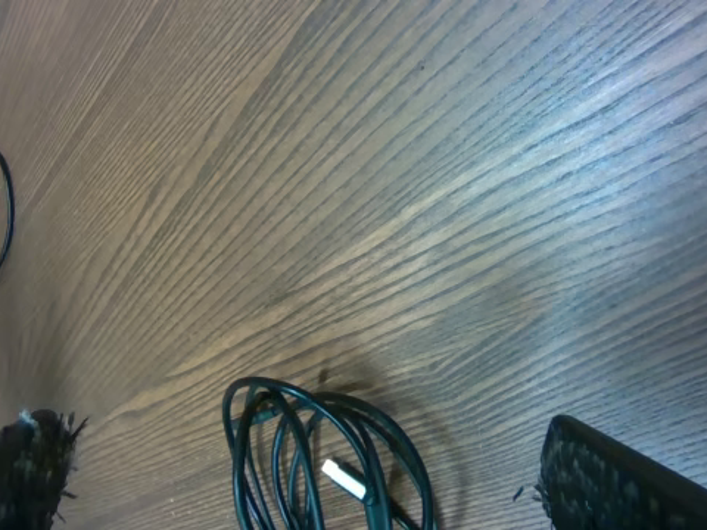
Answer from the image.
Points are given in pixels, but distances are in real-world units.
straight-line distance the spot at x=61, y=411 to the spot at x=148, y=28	13.8 inches
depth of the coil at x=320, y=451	11.3 inches
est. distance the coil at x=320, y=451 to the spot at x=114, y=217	9.3 inches
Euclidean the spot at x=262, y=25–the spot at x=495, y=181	6.5 inches
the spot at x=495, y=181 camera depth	8.8 inches
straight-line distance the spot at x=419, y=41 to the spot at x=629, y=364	6.8 inches
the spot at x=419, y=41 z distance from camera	9.2 inches
